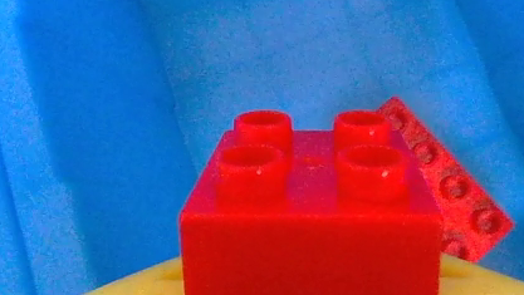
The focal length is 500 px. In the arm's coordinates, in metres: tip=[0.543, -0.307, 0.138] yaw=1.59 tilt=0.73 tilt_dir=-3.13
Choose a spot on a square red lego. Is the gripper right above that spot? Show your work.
Square red lego: pixel (312, 278)
Going straight down, the gripper lands at: (311, 277)
Gap right in the picture: about -0.001 m
Gap up in the picture: about 0.003 m
Picture right, in the arm's axes = (cos(yaw), sin(yaw)) = (cos(1.59), sin(1.59)) = (-0.019, 1.000)
Picture up, in the arm's axes = (-sin(yaw), cos(yaw)) = (-1.000, -0.019)
Move = gap right * picture right + gap up * picture up = -0.001 * (-0.019, 1.000) + 0.003 * (-1.000, -0.019) = (-0.003, -0.001) m
Target = tip + move = (0.543, -0.307) + (-0.003, -0.001) = (0.540, -0.308) m
Length of the move = sqrt((-0.003)^2 + (-0.001)^2) = 0.003 m
Lined up (within 0.02 m)? 0.003 < 0.02, so yes
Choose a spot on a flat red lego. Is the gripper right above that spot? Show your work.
Flat red lego: pixel (446, 183)
Going straight down, the gripper lands at: (311, 277)
Gap right in the picture: about 0.049 m
Gap up in the picture: about 0.024 m
Picture right, in the arm's axes = (cos(yaw), sin(yaw)) = (cos(1.59), sin(1.59)) = (-0.019, 1.000)
Picture up, in the arm's axes = (-sin(yaw), cos(yaw)) = (-1.000, -0.019)
Move = gap right * picture right + gap up * picture up = 0.049 * (-0.019, 1.000) + 0.024 * (-1.000, -0.019) = (-0.025, 0.049) m
Target = tip + move = (0.543, -0.307) + (-0.025, 0.049) = (0.518, -0.258) m
Length of the move = sqrt((-0.025)^2 + 0.049^2) = 0.055 m
Lined up (within 0.02 m)? 0.055 >= 0.02, so no
